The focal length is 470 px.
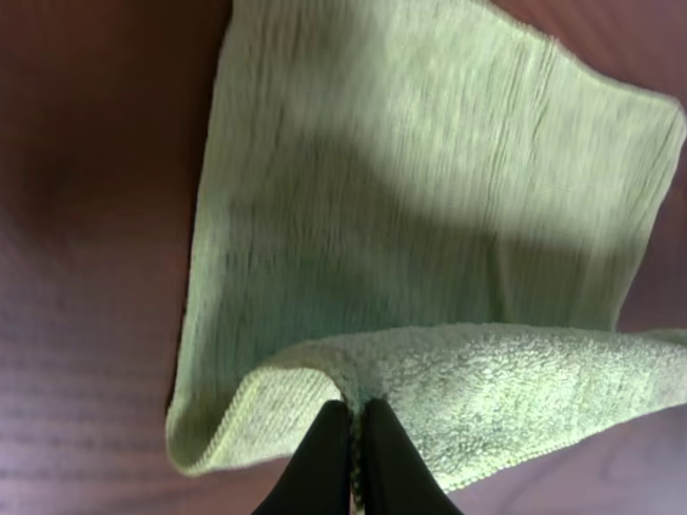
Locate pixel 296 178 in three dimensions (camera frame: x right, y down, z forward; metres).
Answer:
(-0.016, -0.027, 0.159)

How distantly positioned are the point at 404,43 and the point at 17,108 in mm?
125

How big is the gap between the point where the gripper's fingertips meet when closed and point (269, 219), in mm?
82

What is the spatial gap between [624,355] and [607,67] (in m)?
0.164

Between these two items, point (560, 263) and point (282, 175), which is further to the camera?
point (560, 263)

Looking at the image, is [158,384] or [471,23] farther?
[471,23]

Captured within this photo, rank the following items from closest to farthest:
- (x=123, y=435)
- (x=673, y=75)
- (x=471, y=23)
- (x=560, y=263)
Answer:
(x=123, y=435), (x=471, y=23), (x=560, y=263), (x=673, y=75)

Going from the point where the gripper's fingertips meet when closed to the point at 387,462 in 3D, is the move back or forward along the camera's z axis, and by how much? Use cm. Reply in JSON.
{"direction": "back", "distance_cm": 3.1}

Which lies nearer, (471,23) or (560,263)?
(471,23)

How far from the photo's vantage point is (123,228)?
13.1 centimetres

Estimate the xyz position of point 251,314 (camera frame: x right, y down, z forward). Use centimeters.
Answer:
(-3.2, 1.9, 16.0)

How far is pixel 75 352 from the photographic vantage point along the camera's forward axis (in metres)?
0.131

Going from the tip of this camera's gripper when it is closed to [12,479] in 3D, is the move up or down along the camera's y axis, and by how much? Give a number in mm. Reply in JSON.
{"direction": "down", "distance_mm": 28}

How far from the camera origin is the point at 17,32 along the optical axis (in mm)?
109

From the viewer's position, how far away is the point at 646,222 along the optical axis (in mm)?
325

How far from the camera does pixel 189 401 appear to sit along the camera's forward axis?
0.154 m

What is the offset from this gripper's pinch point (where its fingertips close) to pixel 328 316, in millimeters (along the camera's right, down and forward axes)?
(-6, -11, 83)

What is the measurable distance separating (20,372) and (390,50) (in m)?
0.155

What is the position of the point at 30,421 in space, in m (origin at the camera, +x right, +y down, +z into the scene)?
(-0.087, 0.045, 0.128)

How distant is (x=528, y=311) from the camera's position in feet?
0.845

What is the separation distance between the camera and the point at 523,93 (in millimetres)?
218

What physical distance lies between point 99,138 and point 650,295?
0.398m

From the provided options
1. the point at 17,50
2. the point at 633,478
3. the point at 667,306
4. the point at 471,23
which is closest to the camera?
the point at 17,50

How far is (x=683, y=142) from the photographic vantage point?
336mm

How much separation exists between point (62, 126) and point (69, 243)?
0.030 meters

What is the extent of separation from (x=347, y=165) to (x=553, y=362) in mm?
104

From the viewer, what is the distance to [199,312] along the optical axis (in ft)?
0.492
